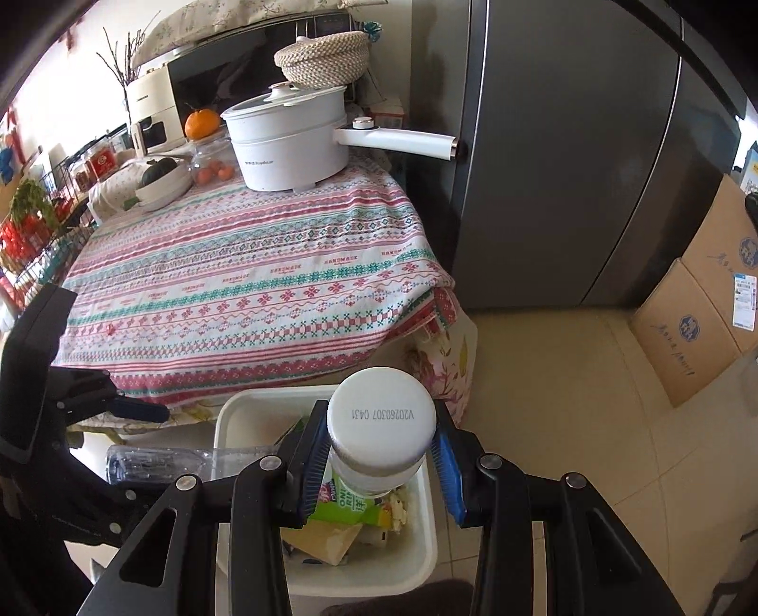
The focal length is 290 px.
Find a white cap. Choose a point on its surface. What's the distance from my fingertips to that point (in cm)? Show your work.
Where the fingertips would meet: pixel (383, 413), depth ≈ 12.9 cm
White cap: pixel (381, 422), depth ≈ 10.0 cm
Ahead = object depth − fingertip depth = 10.0 − 12.9 = -2.9 cm
Right of the fingertips ≈ -0.1 cm
Down from the fingertips ≈ -0.5 cm
Total distance = √(ahead² + right² + down²) = √((-2.9)² + (-0.1)² + (-0.5)²) = 2.9 cm
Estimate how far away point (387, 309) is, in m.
0.29
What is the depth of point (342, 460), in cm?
10.0
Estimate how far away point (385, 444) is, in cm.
9.5
